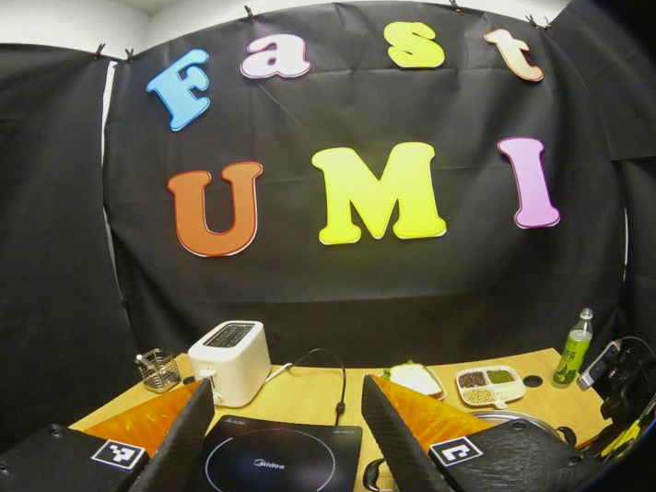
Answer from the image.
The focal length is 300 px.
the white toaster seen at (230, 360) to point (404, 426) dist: 20.5 in.
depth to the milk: Milk not visible.
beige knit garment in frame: No.
